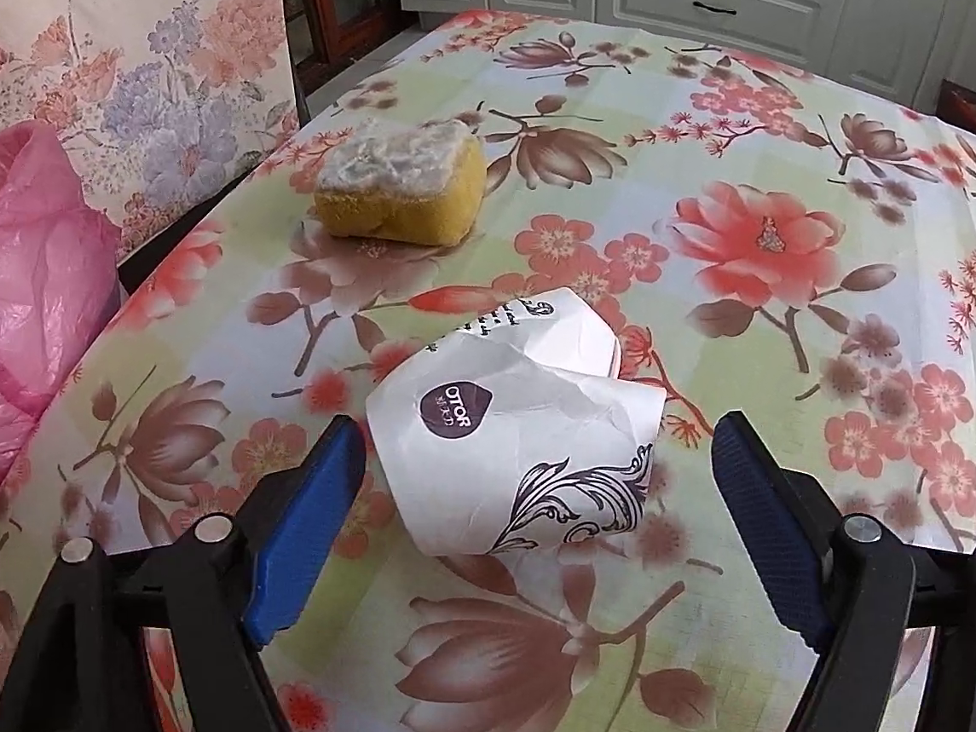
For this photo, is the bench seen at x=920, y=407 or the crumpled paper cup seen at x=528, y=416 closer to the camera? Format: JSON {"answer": "crumpled paper cup"}
